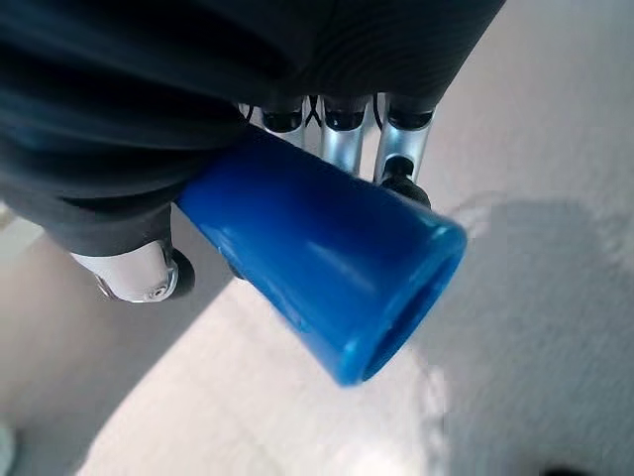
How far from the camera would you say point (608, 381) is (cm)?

Point (608, 381) sits about 28.2 centimetres away.

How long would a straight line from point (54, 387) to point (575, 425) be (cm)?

Estimated: 59.7 centimetres.

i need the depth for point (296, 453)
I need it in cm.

About 31.2 centimetres from the camera.

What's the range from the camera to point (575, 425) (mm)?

It's about 273 millimetres away.

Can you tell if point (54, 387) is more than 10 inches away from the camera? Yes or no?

yes

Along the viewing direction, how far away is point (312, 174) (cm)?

About 9.0 centimetres.

